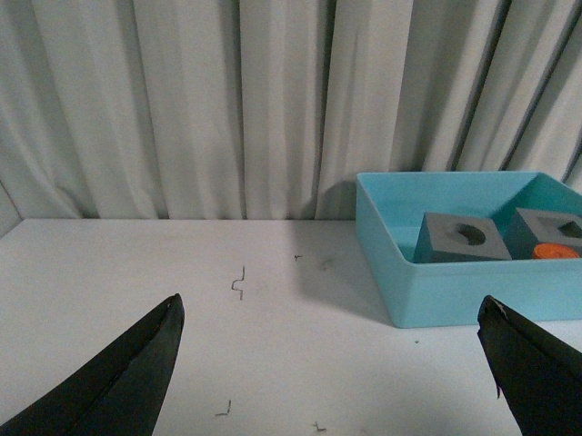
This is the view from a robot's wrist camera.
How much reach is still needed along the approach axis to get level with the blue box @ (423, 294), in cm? About 22.7 cm.
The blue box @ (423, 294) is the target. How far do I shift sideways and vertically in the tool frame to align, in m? 0.137 m right, 0.197 m down.
